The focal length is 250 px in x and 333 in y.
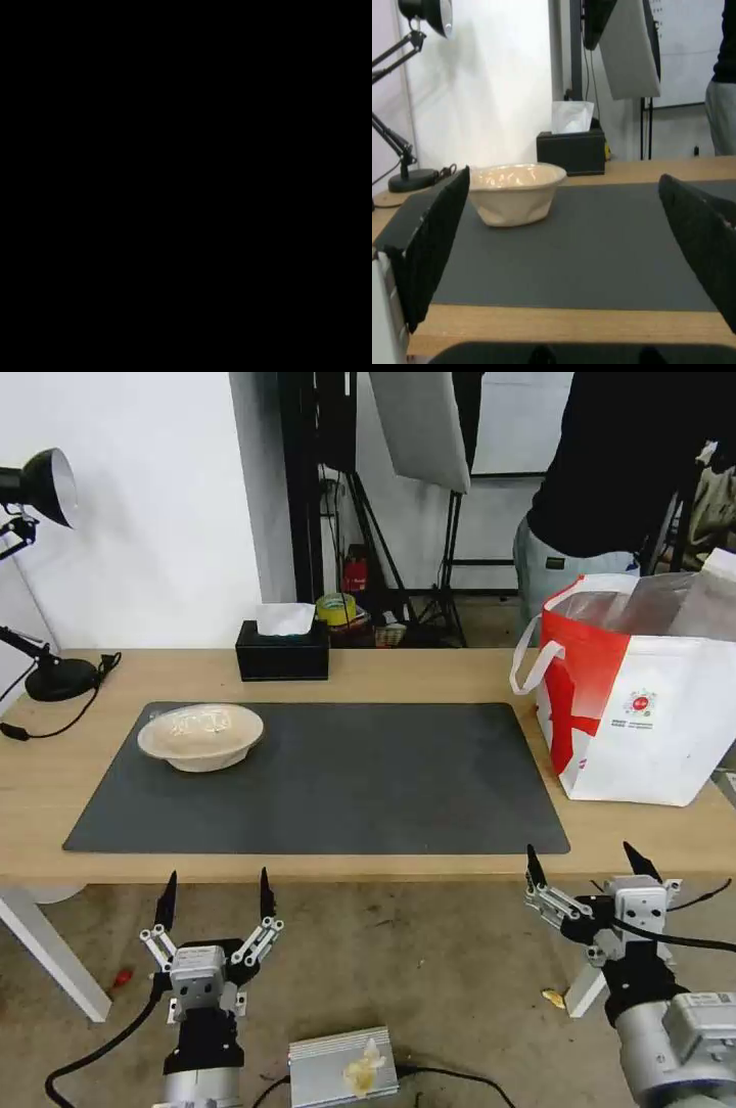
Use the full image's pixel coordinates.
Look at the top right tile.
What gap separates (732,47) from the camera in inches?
42.54

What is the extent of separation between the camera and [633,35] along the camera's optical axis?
5.498ft

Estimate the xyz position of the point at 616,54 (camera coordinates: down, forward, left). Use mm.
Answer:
(-716, 1857, -467)

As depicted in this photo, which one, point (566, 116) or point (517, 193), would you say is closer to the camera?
point (517, 193)

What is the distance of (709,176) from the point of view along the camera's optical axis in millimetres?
644

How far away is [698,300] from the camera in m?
0.291

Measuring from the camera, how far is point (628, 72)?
1837 millimetres

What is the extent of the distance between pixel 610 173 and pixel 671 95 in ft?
7.642

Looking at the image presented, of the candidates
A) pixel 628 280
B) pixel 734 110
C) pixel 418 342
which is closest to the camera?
pixel 418 342

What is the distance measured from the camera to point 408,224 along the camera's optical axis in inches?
3.33

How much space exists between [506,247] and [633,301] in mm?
212

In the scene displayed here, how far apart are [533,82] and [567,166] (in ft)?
0.911

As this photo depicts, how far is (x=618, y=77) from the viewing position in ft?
6.360

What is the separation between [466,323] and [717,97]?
49.97 inches

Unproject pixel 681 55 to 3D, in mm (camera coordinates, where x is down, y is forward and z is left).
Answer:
(-983, 2592, -1319)

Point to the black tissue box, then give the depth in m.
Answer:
[571, 150], 0.719 m

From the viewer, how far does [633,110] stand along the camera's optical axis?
9.339 feet

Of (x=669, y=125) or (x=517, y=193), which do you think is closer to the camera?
(x=517, y=193)
